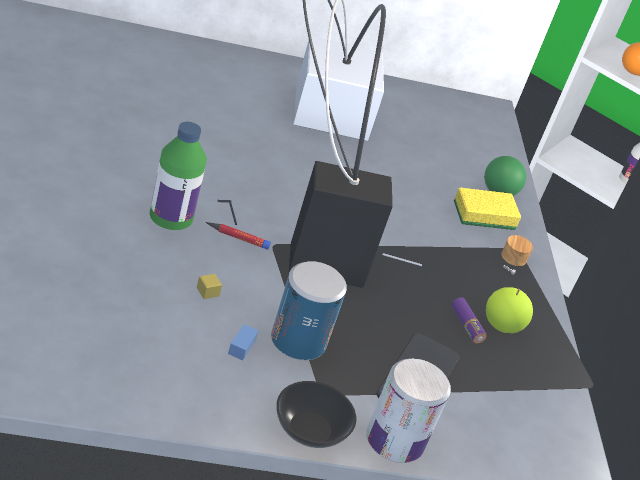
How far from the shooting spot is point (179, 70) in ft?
6.398

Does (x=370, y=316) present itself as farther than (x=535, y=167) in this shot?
No

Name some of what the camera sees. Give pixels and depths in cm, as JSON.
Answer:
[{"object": "ball", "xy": [505, 175], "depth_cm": 184.9}, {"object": "bottle", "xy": [179, 179], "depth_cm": 157.9}]

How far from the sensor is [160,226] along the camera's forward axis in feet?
5.360

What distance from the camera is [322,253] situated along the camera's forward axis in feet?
5.248

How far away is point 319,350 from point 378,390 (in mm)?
90

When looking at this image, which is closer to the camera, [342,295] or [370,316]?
[342,295]

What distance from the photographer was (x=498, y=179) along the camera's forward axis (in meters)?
1.853

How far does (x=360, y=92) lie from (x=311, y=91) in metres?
0.078

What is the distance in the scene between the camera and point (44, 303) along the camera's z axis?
1.467 m

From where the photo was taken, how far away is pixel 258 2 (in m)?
2.009

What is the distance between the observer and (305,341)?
147.4cm

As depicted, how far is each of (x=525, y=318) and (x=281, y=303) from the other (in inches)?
13.95

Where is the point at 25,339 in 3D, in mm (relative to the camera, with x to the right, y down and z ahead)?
(-353, 119, 1414)

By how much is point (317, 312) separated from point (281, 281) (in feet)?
0.574

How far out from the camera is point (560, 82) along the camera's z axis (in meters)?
4.224

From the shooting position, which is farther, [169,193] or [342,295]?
[169,193]

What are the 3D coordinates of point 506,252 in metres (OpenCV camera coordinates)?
(0.279, 0.019, 1.762)
